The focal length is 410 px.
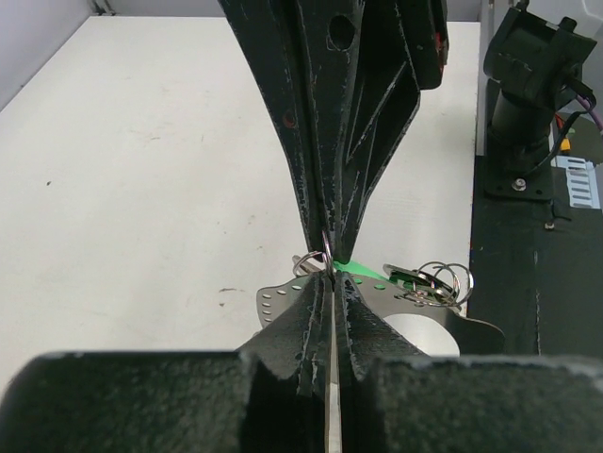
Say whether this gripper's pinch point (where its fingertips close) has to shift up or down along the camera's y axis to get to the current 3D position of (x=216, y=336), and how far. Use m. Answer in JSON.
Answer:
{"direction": "down", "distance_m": 0.084}

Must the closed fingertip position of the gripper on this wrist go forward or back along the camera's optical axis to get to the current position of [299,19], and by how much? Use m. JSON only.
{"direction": "back", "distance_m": 0.027}

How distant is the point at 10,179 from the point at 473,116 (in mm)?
605

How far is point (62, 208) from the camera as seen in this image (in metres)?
0.524

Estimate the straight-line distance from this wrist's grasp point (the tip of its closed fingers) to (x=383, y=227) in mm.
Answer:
285

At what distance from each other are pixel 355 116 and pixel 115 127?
0.535 metres

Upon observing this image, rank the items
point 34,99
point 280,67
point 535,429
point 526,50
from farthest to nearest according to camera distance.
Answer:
point 34,99
point 526,50
point 280,67
point 535,429

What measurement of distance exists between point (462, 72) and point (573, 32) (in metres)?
0.210

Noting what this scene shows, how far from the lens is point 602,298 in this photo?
0.341 meters

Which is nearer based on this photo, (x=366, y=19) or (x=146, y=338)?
(x=366, y=19)

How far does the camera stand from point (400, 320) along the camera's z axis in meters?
0.159

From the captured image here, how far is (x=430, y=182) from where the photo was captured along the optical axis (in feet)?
1.462

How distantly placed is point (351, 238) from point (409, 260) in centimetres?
25.9

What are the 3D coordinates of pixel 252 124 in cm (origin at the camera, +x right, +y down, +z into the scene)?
(-6.4, -13.5, 54.9)

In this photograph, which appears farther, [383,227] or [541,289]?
[383,227]

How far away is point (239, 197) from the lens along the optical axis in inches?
18.96

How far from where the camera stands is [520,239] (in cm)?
38.7

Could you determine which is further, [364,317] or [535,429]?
[364,317]

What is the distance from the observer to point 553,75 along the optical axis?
0.349m

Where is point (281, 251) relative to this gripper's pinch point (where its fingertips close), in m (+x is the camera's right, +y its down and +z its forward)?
(-0.032, 0.006, 0.284)

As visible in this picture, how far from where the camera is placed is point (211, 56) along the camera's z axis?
653 mm

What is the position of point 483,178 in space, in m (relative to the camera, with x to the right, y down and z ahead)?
(0.201, -0.053, 0.435)

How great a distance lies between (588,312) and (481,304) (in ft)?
0.300

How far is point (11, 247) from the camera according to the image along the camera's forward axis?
50.2cm

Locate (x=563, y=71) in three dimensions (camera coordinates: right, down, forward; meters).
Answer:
(0.236, -0.140, 0.347)

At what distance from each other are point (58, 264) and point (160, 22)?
1.562 feet

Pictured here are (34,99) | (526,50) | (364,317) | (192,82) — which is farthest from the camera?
(34,99)
